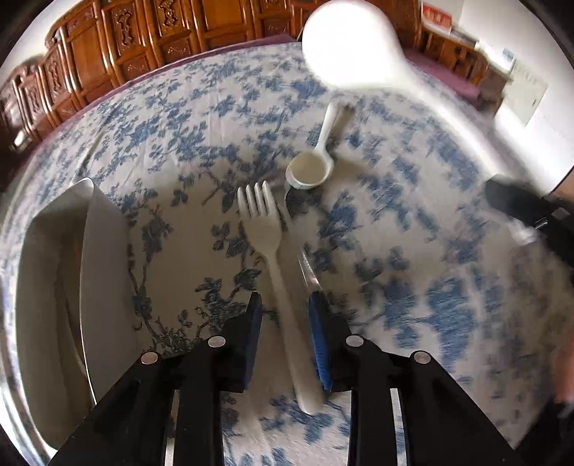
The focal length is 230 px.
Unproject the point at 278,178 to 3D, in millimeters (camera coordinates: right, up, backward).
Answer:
(-7, 45, -180)

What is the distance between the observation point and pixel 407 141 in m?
0.209

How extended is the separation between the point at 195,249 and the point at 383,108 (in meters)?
0.273

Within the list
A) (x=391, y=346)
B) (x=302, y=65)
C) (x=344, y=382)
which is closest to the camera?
(x=344, y=382)

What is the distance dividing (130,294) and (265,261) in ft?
0.349

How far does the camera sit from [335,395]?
4.11 inches

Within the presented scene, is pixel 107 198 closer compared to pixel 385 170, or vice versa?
pixel 107 198

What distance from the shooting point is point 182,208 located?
0.169 meters

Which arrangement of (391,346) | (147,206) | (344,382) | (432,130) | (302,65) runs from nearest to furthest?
(344,382)
(391,346)
(147,206)
(432,130)
(302,65)

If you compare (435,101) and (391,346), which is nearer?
(435,101)

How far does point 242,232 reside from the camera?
15.7 cm

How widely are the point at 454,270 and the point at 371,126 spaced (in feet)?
0.562

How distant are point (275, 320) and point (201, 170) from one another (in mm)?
144

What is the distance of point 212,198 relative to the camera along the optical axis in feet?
0.565

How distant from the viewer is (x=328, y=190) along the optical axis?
0.571 ft

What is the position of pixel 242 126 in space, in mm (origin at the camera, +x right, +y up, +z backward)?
(-47, 114, -218)

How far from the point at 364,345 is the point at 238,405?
89 millimetres

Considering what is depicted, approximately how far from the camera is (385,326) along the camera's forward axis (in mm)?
124

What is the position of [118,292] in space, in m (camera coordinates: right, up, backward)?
(-0.116, -0.039, -0.119)

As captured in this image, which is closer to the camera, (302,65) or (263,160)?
(263,160)

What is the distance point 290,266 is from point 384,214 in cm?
8.4

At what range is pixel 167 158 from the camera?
0.200 meters

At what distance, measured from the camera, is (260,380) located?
110 millimetres
